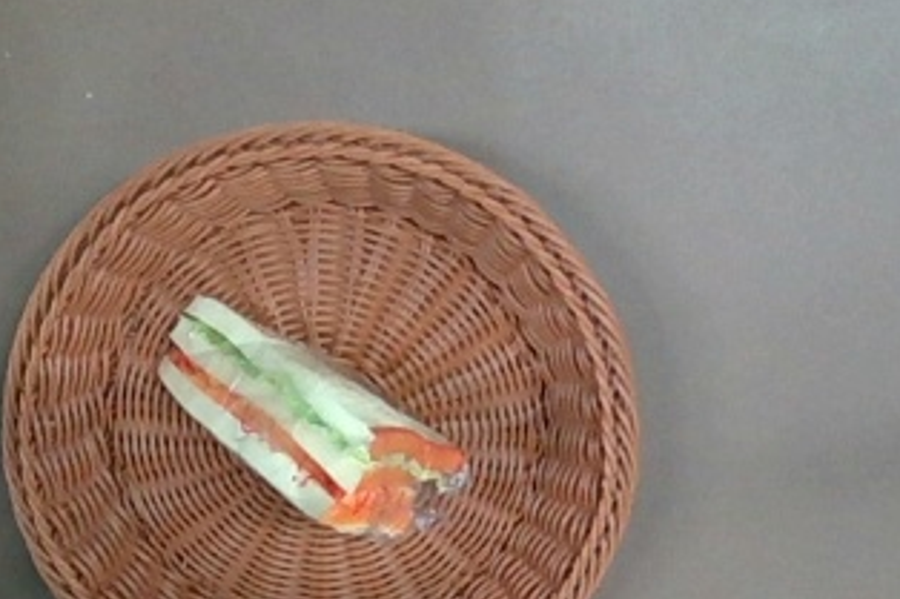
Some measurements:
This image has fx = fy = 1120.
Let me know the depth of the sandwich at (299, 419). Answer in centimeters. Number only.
47.3

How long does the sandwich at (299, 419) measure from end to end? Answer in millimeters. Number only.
151

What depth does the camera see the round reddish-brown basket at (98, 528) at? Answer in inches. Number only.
21.6

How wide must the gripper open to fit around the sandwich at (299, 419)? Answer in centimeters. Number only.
5.8

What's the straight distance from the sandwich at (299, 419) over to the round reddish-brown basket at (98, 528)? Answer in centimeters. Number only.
13.8

